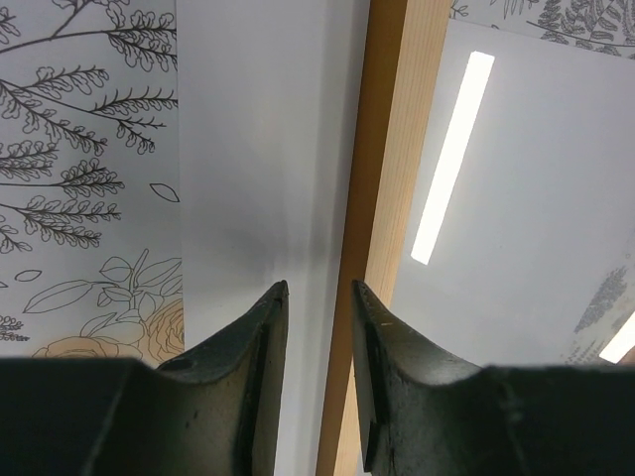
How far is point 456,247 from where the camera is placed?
197mm

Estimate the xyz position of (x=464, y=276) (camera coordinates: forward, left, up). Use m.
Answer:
(0.213, -0.077, -0.020)

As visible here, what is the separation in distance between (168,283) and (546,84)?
0.579ft

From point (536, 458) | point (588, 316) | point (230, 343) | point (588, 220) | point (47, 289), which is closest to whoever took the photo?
point (536, 458)

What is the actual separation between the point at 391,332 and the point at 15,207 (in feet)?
0.350

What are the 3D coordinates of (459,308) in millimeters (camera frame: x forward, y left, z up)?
(228, -80, -41)

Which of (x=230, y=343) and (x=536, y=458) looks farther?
(x=230, y=343)

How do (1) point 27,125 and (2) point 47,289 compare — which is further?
(2) point 47,289

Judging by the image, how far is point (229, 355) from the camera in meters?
0.079

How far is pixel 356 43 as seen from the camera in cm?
12.3

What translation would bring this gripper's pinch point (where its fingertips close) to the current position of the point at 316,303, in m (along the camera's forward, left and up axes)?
(0.023, 0.001, -0.009)

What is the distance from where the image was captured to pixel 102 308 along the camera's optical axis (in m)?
0.132

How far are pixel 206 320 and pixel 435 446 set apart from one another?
0.120m

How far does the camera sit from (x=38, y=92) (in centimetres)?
9.6

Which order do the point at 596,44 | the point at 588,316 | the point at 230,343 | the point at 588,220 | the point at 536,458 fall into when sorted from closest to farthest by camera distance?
the point at 536,458 → the point at 230,343 → the point at 596,44 → the point at 588,220 → the point at 588,316

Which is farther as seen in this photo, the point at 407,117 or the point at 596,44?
the point at 596,44

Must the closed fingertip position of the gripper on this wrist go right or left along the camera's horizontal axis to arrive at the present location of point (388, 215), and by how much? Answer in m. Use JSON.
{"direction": "right", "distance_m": 0.027}

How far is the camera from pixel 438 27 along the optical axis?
0.120 m

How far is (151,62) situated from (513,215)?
0.594 feet

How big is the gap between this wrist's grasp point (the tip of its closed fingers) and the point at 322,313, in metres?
0.032

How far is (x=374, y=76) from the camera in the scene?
0.413ft

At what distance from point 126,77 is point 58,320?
0.082 meters

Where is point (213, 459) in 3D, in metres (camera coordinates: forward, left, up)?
(0.057, 0.016, -0.033)

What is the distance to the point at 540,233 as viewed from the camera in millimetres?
224

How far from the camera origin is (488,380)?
0.109ft

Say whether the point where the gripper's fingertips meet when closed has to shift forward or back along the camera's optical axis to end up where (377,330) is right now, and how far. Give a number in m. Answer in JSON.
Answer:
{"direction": "back", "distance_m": 0.055}

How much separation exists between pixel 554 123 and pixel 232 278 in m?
0.163
